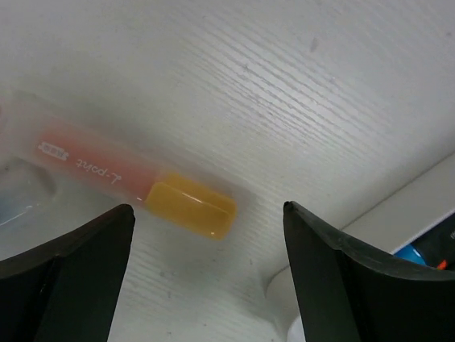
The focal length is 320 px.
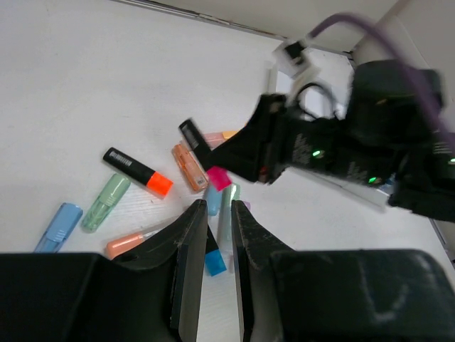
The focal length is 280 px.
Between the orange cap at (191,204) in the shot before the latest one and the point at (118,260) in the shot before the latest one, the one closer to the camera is the point at (118,260) in the shot before the latest one.
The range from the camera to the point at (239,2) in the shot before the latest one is 15.4 centimetres.
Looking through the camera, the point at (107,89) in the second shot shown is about 44.9 centimetres away.
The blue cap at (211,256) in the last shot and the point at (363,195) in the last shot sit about 38.0 centimetres from each other.
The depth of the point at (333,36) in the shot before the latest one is 16.6 centimetres.
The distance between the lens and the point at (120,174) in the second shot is 39.0 centimetres.
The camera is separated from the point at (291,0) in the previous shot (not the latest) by 15.9 centimetres.
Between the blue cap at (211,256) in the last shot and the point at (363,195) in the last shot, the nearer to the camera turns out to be the blue cap at (211,256) in the last shot.
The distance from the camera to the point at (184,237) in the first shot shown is 17.4 centimetres.
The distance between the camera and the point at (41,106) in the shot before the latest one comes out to 14.7 centimetres.
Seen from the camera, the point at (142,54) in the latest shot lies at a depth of 51.4 centimetres.
